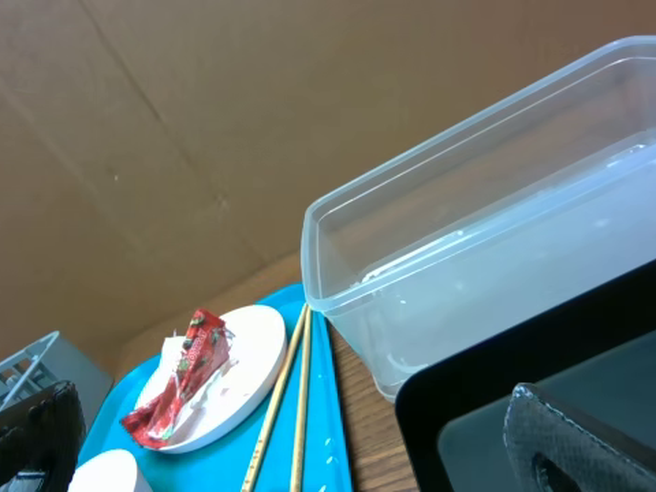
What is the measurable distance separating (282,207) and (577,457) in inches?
21.97

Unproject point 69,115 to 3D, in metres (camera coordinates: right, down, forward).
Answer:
(-0.334, -0.169, 0.543)

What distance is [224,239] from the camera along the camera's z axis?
633 millimetres

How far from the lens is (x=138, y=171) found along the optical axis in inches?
22.90

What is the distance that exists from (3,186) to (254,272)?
1.217 ft

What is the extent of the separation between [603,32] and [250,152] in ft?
1.473

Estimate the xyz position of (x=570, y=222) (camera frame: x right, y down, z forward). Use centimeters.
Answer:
(14.0, -1.4, 26.8)

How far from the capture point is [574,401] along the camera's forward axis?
265 millimetres

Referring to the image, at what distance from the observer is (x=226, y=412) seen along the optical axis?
0.403 meters

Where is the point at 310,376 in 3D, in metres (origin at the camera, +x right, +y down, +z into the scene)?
(-0.016, 0.116, 0.393)

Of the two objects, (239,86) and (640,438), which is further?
(239,86)

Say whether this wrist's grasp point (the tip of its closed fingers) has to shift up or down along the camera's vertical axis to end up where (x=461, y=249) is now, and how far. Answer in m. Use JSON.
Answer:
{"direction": "up", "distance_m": 0.032}

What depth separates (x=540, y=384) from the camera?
28.4 centimetres

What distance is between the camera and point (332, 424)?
0.336 m

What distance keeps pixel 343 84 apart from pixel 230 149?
0.550ft

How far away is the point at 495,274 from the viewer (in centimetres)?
28.6

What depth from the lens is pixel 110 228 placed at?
61.4 cm

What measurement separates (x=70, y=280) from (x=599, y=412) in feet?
2.203

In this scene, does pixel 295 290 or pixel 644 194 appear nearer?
pixel 644 194

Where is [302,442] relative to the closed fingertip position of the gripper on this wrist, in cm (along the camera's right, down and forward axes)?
(-1.2, 11.4, 24.0)

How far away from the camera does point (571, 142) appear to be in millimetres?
429

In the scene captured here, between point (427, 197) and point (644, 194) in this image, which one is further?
point (427, 197)

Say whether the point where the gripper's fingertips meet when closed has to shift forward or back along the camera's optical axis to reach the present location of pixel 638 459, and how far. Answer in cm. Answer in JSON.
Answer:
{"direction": "back", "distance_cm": 2.9}

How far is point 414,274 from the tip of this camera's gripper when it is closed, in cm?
19.1

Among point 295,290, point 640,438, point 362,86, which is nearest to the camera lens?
point 640,438

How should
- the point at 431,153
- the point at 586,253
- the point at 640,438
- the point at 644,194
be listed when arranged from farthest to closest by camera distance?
the point at 431,153 > the point at 586,253 > the point at 644,194 > the point at 640,438

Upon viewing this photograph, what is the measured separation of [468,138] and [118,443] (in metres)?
0.476
